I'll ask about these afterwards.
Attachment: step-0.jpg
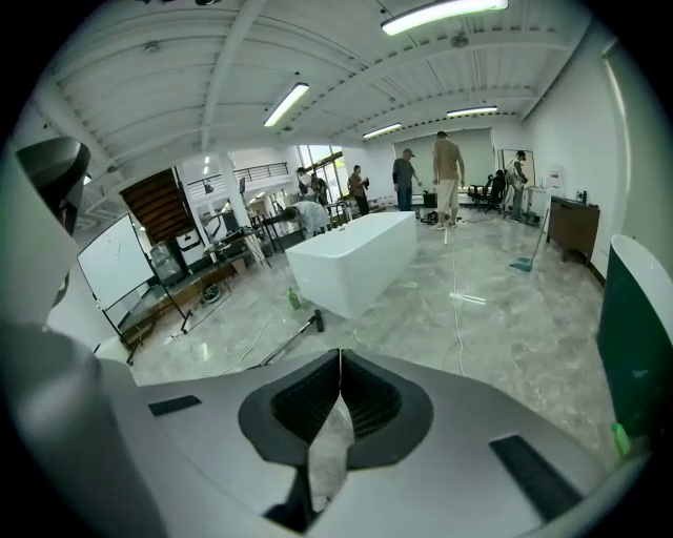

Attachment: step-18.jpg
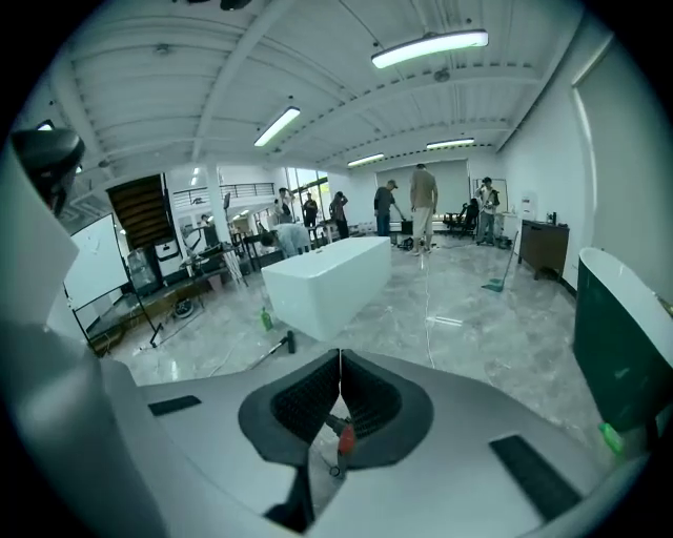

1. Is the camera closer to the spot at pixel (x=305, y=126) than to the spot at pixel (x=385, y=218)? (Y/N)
Y
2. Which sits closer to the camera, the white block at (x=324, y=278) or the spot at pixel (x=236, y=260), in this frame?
The white block at (x=324, y=278)
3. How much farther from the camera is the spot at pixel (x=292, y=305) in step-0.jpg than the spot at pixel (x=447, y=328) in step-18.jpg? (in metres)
0.43 m
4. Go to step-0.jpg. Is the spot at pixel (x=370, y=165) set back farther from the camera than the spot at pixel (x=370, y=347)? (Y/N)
Y
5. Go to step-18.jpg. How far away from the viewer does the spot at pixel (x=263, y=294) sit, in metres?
Roughly 2.29 m
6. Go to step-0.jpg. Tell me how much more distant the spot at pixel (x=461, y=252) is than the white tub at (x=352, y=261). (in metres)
Roughly 0.74 m
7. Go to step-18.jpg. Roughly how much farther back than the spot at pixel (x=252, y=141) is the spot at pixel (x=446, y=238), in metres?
Roughly 1.77 m
